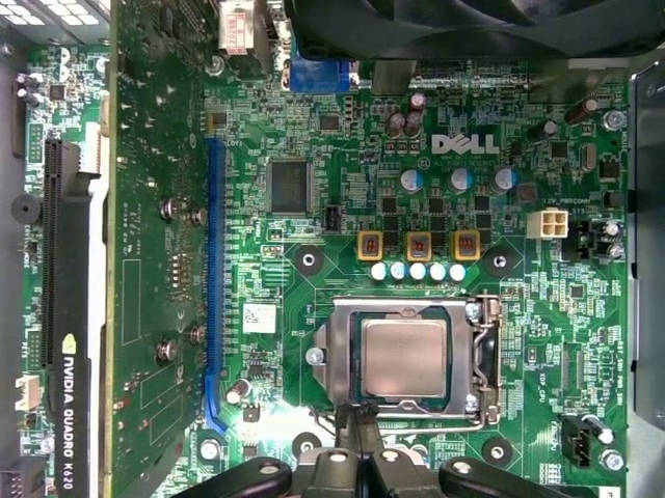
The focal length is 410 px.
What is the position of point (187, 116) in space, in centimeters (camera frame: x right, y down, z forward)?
(-4.7, -4.5, 13.4)

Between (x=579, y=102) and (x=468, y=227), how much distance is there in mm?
66

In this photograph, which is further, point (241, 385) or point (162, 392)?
point (241, 385)

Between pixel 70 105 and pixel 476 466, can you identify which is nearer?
pixel 476 466

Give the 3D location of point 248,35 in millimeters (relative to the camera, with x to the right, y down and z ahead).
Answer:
(-28, -75, 140)

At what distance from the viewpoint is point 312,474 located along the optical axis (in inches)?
3.81

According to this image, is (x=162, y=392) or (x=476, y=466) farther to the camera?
(x=162, y=392)

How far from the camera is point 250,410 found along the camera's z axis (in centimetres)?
16.3

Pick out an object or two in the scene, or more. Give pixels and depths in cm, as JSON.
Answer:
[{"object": "dark square chip", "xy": [289, 187], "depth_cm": 16.3}, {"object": "white connector", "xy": [548, 222], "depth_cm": 15.1}]

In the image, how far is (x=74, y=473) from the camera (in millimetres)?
95

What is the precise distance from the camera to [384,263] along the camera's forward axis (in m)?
0.160

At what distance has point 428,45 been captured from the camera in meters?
0.111

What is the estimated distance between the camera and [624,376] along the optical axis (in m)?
0.159

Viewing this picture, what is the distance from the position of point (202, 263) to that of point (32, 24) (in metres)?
0.114

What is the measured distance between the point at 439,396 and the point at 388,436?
1.00 inches

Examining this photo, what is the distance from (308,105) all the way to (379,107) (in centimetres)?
2.9

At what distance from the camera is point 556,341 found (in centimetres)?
16.0

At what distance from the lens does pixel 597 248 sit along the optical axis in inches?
6.02
